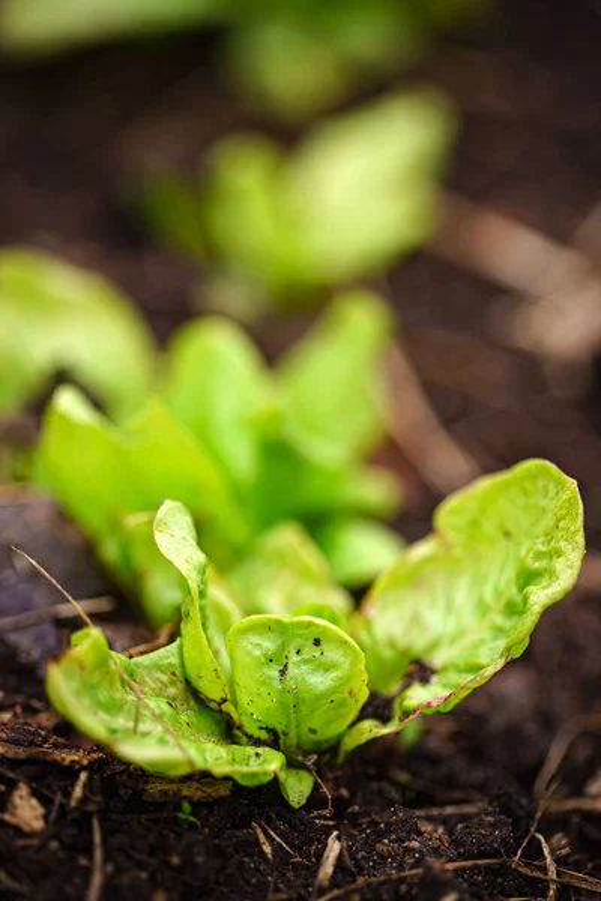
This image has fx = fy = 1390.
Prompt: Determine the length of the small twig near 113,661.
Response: 4.6 centimetres

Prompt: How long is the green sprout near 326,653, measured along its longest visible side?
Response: 9.5 centimetres

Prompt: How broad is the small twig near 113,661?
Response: 0.1 centimetres

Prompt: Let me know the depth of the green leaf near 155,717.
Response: 22.8 centimetres

